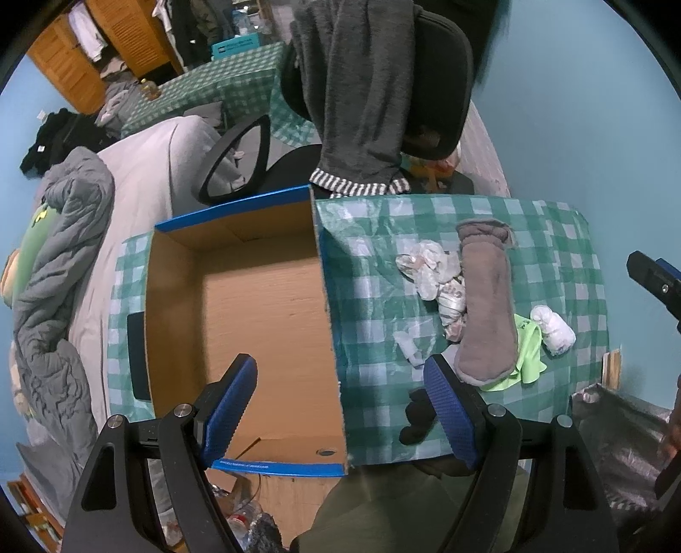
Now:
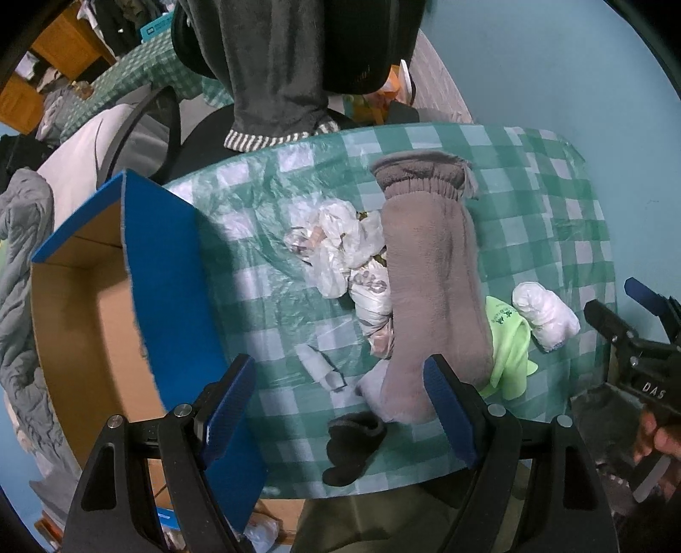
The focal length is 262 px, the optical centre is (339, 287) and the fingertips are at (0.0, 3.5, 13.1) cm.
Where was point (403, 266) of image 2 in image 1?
[474, 282]
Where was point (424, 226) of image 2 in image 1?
[486, 261]
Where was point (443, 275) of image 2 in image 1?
[494, 290]
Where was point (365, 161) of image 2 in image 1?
[446, 218]
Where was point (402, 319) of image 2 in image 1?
[470, 314]
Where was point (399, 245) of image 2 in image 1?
[472, 270]
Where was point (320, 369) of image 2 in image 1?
[410, 349]
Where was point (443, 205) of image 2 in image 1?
[496, 251]
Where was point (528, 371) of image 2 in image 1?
[540, 367]
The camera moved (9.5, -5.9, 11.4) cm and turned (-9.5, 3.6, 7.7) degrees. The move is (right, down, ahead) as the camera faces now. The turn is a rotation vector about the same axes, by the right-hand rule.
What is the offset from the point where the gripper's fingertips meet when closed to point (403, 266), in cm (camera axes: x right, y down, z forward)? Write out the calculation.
Match in image 1: (474, 282)
Lens distortion: too large to triangulate
Estimated depth ~ 16.7 cm
Right of the camera = (x - centre x) * depth / focal length = (403 - 339) * 16.7 / 262 = 4.1 cm
Down from the camera = (y - centre y) * depth / focal length = (266 - 287) * 16.7 / 262 = -1.3 cm
From the fingertips = (right, down, depth) - fingertips = (4.1, -1.3, 16.7) - (0.0, 3.5, 13.1) = (4.1, -4.8, 3.6) cm
If I closed now, would that point be between the fingertips? no
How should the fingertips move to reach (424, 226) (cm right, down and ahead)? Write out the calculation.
Match in image 1: (486, 261)
Lens distortion: too large to triangulate
Estimated depth ~ 16.1 cm
Right of the camera ~ 5.6 cm
Down from the camera ~ -3.9 cm
From the fingertips = (right, down, depth) - fingertips = (5.6, -3.9, 16.1) - (0.0, 3.5, 13.1) = (5.6, -7.4, 3.0) cm
If I closed now, would that point be between the fingertips? no
